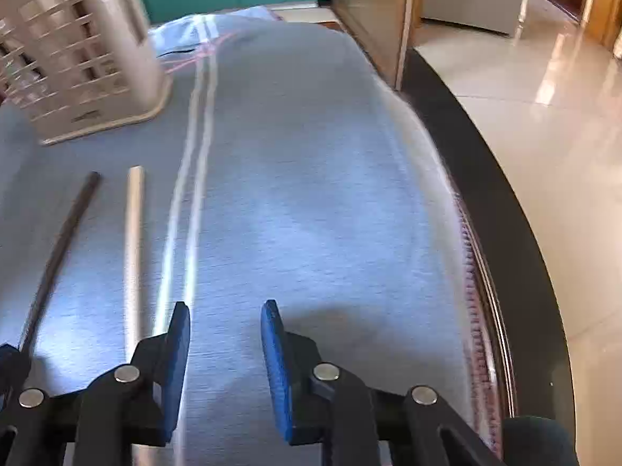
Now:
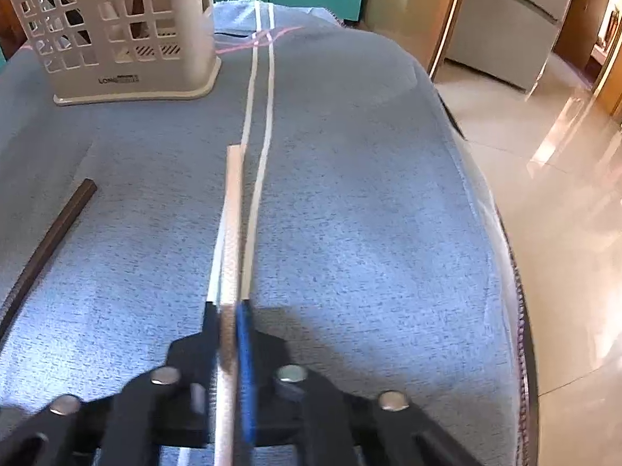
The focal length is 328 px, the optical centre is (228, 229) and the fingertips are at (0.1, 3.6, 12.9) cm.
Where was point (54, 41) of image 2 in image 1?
[27, 95]
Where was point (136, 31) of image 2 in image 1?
[89, 74]
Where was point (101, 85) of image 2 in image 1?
[73, 123]
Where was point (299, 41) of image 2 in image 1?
[236, 46]
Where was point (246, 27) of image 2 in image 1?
[192, 41]
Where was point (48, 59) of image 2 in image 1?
[27, 110]
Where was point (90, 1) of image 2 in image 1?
[45, 60]
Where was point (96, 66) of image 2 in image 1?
[66, 109]
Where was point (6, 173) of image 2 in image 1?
[11, 210]
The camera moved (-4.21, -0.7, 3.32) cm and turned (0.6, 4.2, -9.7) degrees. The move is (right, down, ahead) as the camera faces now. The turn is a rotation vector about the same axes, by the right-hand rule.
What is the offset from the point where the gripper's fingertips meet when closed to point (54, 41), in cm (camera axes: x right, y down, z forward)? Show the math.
Match in image 1: (27, 95)
Lens distortion: too large to triangulate
Estimated depth ≈ 18.2 cm
Right of the camera ≈ -12.4 cm
Down from the camera ≈ -13.5 cm
From the fingertips = (right, down, depth) - fingertips = (-12.4, -13.5, 18.2) - (0.1, 3.6, 12.9) = (-12.5, -17.1, 5.3) cm
Between the fingers? no
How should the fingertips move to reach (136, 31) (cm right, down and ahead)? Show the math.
Match in image 1: (89, 74)
Lens distortion: too large to triangulate
Estimated depth ≈ 17.7 cm
Right of the camera ≈ -5.9 cm
Down from the camera ≈ -12.8 cm
From the fingertips = (right, down, depth) - fingertips = (-5.9, -12.8, 17.7) - (0.1, 3.6, 12.9) = (-6.0, -16.4, 4.8) cm
Between the fingers? no
